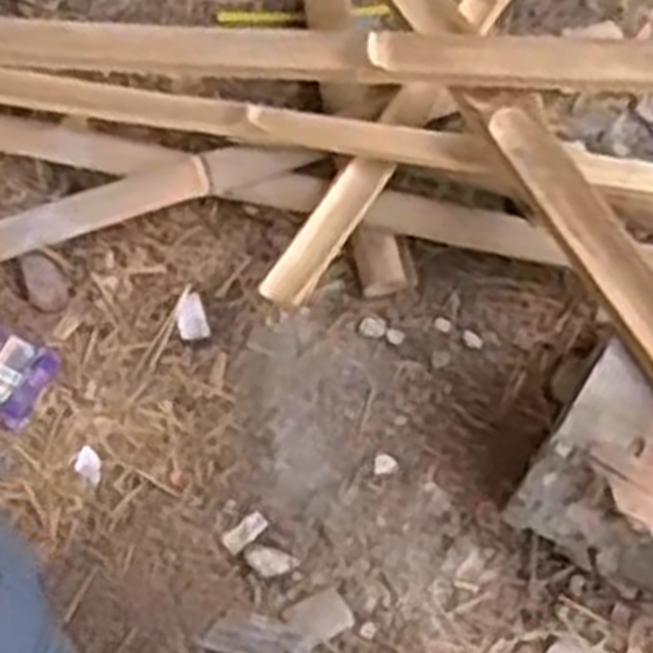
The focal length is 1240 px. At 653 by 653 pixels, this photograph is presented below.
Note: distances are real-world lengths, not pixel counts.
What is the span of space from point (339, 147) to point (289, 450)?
0.220 m

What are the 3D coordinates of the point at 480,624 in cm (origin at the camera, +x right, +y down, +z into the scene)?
(10.4, 20.1, 83.7)

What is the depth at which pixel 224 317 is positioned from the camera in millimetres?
937

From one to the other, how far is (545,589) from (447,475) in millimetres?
104

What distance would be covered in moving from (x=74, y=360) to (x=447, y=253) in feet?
0.951

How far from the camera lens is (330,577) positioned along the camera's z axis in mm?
850

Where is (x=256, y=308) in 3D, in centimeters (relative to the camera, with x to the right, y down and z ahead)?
(-5.3, -1.3, 93.9)

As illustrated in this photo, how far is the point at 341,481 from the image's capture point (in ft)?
2.885

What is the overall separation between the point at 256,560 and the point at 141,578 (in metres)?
0.082

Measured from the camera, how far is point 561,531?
2.706ft

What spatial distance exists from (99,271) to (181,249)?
0.065m

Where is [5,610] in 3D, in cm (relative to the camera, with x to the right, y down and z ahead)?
(-12.2, 10.7, 45.2)

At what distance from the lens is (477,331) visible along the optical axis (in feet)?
3.091

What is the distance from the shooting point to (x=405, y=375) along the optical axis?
36.39 inches

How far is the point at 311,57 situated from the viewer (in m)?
0.921

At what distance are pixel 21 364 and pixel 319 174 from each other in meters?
0.265

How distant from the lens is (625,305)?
32.98 inches

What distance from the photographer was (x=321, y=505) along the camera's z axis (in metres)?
0.870
